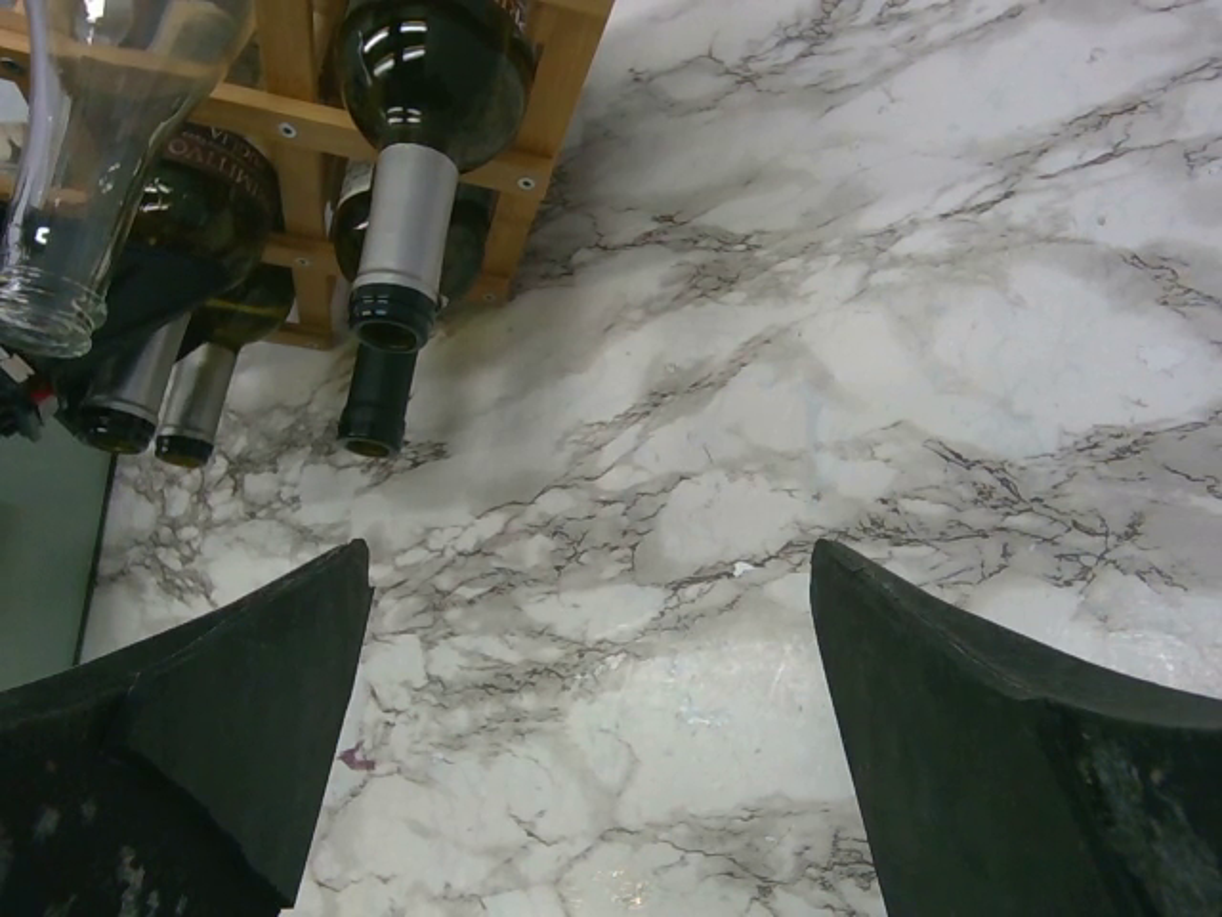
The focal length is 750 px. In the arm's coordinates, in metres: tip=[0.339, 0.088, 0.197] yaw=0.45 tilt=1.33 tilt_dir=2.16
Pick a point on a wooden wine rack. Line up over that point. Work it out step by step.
Wooden wine rack: pixel (287, 115)
Where the gripper would land: (823, 677)
Offset right in the picture ~ -0.153 m
Offset up in the picture ~ 0.218 m
Picture right, in the arm's axes = (cos(yaw), sin(yaw)) = (cos(0.45), sin(0.45)) = (0.900, 0.435)
Picture up, in the arm's axes = (-sin(yaw), cos(yaw)) = (-0.435, 0.900)
Move = offset right * picture right + offset up * picture up = -0.153 * (0.900, 0.435) + 0.218 * (-0.435, 0.900) = (-0.233, 0.130) m
New position = tip + move = (0.339, 0.088) + (-0.233, 0.130) = (0.106, 0.218) m
Distance to move = sqrt((-0.233)**2 + 0.130**2) = 0.267 m
Lined up already (within 0.02 m)? 0.267 >= 0.02, so no
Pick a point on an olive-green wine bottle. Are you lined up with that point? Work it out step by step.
Olive-green wine bottle: pixel (210, 201)
Where the gripper would land: (823, 677)
Offset right in the picture ~ -0.210 m
Offset up in the picture ~ 0.205 m
Picture right, in the arm's axes = (cos(yaw), sin(yaw)) = (cos(0.45), sin(0.45)) = (0.900, 0.435)
Picture up, in the arm's axes = (-sin(yaw), cos(yaw)) = (-0.435, 0.900)
Move = offset right * picture right + offset up * picture up = -0.210 * (0.900, 0.435) + 0.205 * (-0.435, 0.900) = (-0.278, 0.093) m
New position = tip + move = (0.339, 0.088) + (-0.278, 0.093) = (0.061, 0.181) m
Distance to move = sqrt((-0.278)**2 + 0.093**2) = 0.293 m
Lined up (within 0.02 m)? 0.293 >= 0.02, so no
